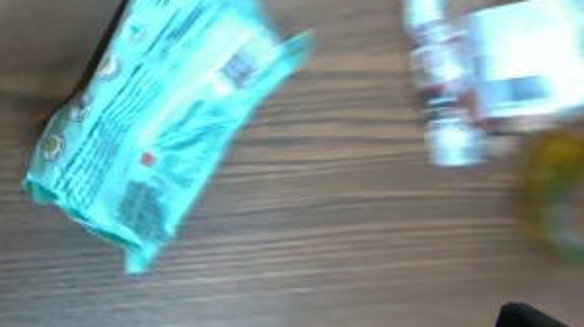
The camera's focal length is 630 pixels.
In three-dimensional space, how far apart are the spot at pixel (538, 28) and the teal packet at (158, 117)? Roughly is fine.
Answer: 16 centimeters.
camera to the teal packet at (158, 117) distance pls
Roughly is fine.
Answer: 26 centimeters.
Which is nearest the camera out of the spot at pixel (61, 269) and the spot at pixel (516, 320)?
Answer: The spot at pixel (516, 320).
